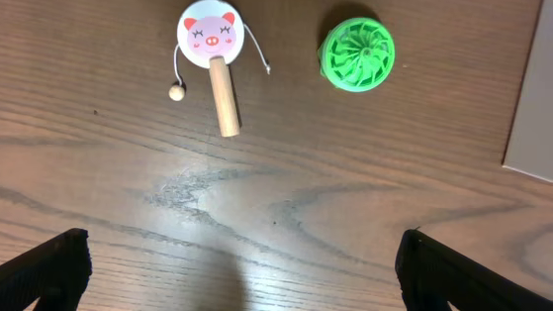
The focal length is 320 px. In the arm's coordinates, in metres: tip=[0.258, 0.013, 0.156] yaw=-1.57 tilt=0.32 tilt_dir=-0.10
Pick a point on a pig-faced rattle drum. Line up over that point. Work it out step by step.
Pig-faced rattle drum: pixel (211, 33)
Spot straight below the gripper: (230, 146)
Error right in the picture ~ -0.015 m
Error up in the picture ~ 0.087 m
Picture right, in the arm's axes = (cos(yaw), sin(yaw)) = (cos(-1.57), sin(-1.57)) = (0.001, -1.000)
Picture up, in the arm's axes = (-sin(yaw), cos(yaw)) = (1.000, 0.001)
Move = error right * picture right + error up * picture up = -0.015 * (0.001, -1.000) + 0.087 * (1.000, 0.001) = (0.087, 0.015) m
New position = tip + move = (0.258, 0.013) + (0.087, 0.015) = (0.345, 0.028) m
Length of the move = sqrt(0.087**2 + 0.015**2) = 0.088 m
Lined up to begin with (within 0.02 m)? 0.088 >= 0.02, so no
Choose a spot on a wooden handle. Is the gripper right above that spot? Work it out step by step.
Wooden handle: pixel (220, 73)
Spot straight below the gripper: (230, 146)
Error right in the picture ~ -0.008 m
Error up in the picture ~ 0.057 m
Picture right, in the arm's axes = (cos(yaw), sin(yaw)) = (cos(-1.57), sin(-1.57)) = (0.001, -1.000)
Picture up, in the arm's axes = (-sin(yaw), cos(yaw)) = (1.000, 0.001)
Move = error right * picture right + error up * picture up = -0.008 * (0.001, -1.000) + 0.057 * (1.000, 0.001) = (0.057, 0.008) m
New position = tip + move = (0.258, 0.013) + (0.057, 0.008) = (0.315, 0.021) m
Length of the move = sqrt(0.057**2 + 0.008**2) = 0.058 m
Lined up (within 0.02 m)? 0.058 >= 0.02, so no
